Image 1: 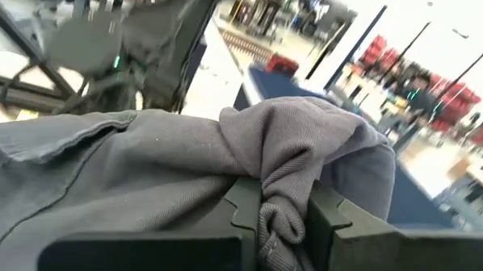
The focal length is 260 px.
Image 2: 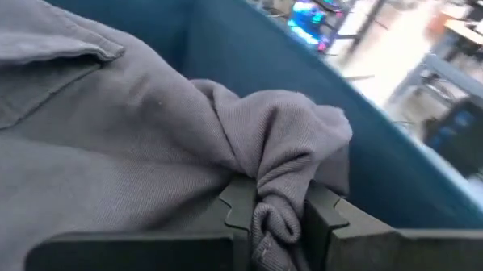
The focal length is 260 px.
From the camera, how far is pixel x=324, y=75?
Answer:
about 21 cm
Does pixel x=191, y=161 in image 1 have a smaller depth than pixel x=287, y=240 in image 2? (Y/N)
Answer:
N
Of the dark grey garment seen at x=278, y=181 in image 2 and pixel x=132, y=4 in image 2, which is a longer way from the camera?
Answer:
pixel x=132, y=4 in image 2
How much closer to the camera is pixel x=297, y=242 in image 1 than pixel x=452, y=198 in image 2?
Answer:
8 cm
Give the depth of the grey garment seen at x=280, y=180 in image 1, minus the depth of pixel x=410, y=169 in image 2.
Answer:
-8 cm
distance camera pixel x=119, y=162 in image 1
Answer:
about 10 cm
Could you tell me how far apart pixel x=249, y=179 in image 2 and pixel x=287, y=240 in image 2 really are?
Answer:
about 2 cm
